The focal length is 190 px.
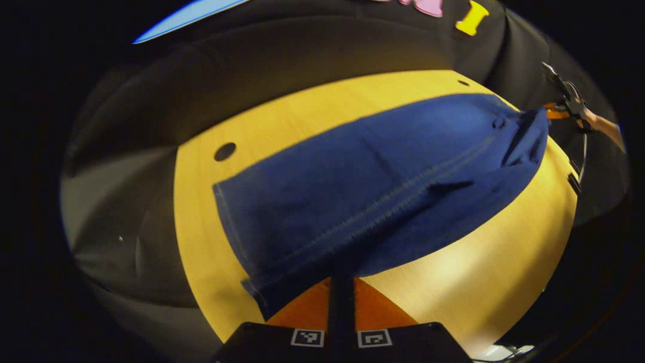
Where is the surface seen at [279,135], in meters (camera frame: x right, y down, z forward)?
(-0.085, -0.103, 0.355)

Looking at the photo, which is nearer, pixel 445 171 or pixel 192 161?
pixel 445 171

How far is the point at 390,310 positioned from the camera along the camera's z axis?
0.258ft

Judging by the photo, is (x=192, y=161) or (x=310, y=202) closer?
(x=310, y=202)

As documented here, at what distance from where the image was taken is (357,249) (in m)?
0.199

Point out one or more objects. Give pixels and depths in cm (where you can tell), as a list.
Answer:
- wooden table (487,263)
- jeans (380,186): 24.0 cm

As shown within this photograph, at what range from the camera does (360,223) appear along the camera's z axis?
213mm

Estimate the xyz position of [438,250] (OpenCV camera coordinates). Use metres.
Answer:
(0.145, 0.097, 0.193)

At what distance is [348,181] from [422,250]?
140 mm

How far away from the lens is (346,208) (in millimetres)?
230

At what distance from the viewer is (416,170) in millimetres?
245

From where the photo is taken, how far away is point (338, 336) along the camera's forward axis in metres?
0.058

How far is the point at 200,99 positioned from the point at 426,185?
0.445 m

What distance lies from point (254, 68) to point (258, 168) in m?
0.234

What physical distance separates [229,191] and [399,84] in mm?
508

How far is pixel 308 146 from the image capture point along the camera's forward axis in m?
0.305

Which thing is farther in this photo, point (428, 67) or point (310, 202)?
point (428, 67)

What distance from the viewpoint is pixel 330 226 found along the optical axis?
219 millimetres
